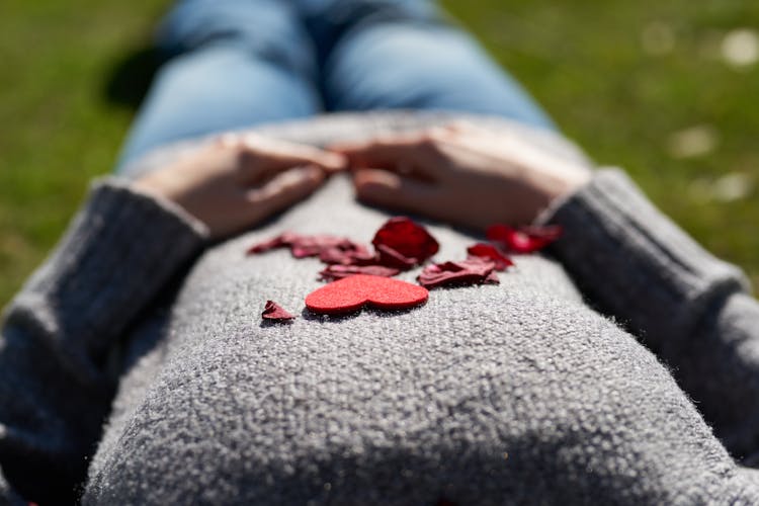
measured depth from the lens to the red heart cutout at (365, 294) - 59.0 cm
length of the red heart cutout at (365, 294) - 5.8 cm
